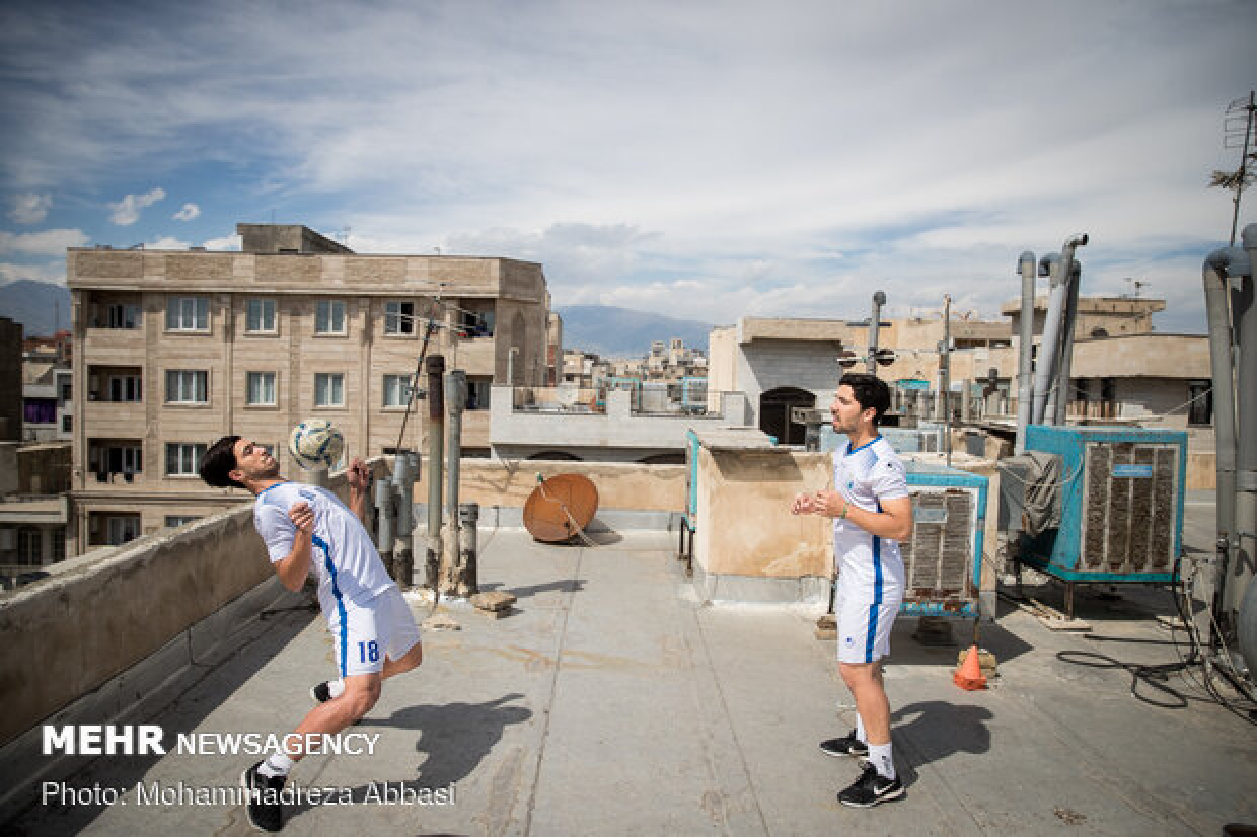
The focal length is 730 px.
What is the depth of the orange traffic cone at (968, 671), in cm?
587.5
